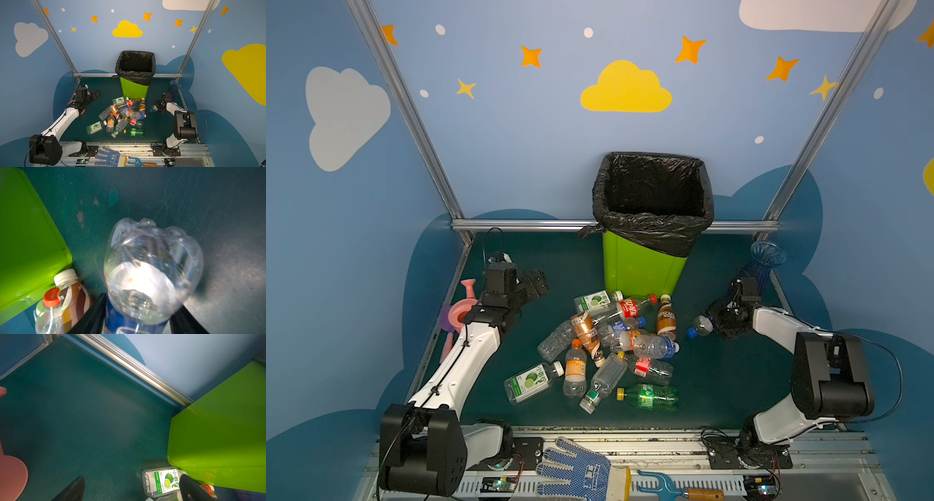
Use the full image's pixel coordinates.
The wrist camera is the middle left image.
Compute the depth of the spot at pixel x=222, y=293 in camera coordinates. 82 millimeters
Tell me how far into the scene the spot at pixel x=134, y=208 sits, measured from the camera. 101 millimeters
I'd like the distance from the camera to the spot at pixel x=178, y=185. 78 millimeters
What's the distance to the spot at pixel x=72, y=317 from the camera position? 141 millimeters
